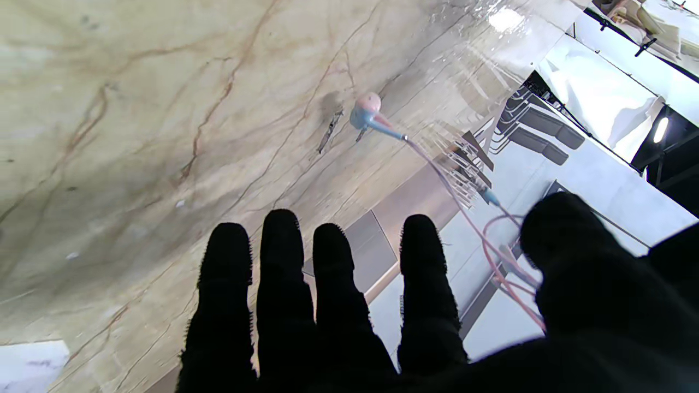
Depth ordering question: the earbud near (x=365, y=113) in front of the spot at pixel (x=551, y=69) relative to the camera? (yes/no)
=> yes
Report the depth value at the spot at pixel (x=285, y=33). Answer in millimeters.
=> 131 millimeters or so.
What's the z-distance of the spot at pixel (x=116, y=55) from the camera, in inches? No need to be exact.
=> The depth is 4 inches.
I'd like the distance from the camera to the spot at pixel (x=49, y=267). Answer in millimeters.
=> It's about 130 millimeters away.
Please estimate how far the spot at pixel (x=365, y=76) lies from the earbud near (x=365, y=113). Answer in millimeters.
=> About 26 millimeters, straight-line.
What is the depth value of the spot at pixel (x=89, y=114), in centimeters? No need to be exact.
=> It's about 10 centimeters away.
